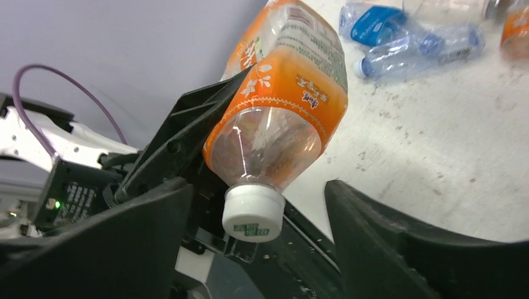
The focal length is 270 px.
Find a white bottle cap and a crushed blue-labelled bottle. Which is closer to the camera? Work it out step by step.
White bottle cap: pixel (254, 205), depth ~ 12.7 cm
Crushed blue-labelled bottle: pixel (373, 25), depth ~ 47.1 cm
Depths: 12.7 < 47.1
Closer: white bottle cap
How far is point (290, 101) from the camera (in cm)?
14.4
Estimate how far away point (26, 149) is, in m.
0.343
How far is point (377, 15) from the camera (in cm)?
47.8
